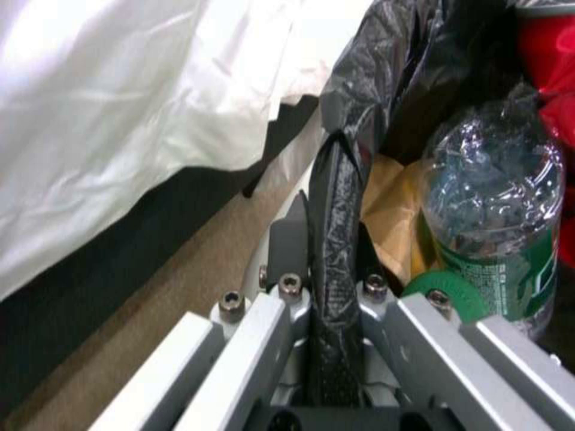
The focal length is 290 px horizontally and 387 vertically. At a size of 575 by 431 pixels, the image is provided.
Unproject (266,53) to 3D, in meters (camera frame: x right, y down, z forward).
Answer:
(-0.014, -0.082, 0.197)

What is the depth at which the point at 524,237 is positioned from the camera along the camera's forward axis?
0.443 feet

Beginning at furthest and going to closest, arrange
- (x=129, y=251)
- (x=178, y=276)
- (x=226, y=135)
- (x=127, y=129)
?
(x=178, y=276), (x=129, y=251), (x=226, y=135), (x=127, y=129)

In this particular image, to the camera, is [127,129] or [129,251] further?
[129,251]

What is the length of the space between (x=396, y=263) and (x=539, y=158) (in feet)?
0.246

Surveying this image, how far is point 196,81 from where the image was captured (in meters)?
0.175

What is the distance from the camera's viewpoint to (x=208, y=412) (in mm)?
57

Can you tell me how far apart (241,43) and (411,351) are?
15.8 cm

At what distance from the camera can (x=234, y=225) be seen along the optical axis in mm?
665

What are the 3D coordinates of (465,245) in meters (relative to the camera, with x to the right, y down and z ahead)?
(0.088, 0.011, 0.143)

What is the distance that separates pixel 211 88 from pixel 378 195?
4.57 inches

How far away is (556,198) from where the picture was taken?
132mm

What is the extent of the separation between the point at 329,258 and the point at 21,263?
0.156 m

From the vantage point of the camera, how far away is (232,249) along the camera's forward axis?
0.640 meters

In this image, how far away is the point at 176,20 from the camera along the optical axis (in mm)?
140

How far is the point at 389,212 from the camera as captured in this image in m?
0.174

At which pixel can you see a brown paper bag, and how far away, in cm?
[389,216], 17.3 cm

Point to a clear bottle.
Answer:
[497,210]

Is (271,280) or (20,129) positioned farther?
(20,129)
